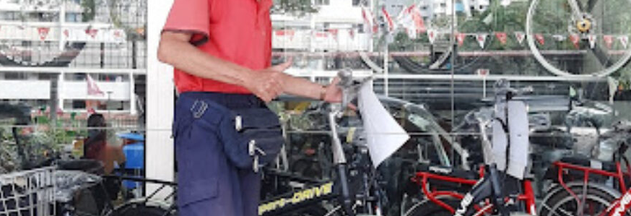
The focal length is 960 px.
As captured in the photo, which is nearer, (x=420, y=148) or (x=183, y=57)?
(x=183, y=57)

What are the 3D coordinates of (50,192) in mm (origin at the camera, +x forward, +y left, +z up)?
(3916, 1077, -344)

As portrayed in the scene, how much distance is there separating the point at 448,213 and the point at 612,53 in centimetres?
199

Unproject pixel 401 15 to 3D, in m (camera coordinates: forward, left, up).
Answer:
(6.13, -0.55, 0.59)

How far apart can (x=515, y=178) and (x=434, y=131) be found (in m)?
1.74

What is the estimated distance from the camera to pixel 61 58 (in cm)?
540

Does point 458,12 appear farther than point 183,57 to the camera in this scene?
Yes

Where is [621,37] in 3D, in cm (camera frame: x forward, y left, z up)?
(622, -199, 46)

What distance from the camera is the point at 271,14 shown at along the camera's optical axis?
5789mm

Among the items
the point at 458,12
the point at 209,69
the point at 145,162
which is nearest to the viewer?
the point at 209,69

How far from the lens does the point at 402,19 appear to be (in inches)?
242

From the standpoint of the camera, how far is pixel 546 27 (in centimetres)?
626

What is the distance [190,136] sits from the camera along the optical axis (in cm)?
291

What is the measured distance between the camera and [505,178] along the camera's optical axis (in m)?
4.13

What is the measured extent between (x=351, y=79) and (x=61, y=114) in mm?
2508

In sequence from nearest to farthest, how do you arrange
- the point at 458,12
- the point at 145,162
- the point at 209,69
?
the point at 209,69 → the point at 145,162 → the point at 458,12

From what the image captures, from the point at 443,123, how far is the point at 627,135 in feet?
4.53

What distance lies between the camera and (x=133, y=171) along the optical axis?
5290mm

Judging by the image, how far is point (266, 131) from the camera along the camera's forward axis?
3016 millimetres

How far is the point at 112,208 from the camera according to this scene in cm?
492

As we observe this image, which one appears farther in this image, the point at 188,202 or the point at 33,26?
the point at 33,26

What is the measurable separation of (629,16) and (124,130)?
3293 mm

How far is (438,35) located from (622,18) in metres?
1.21
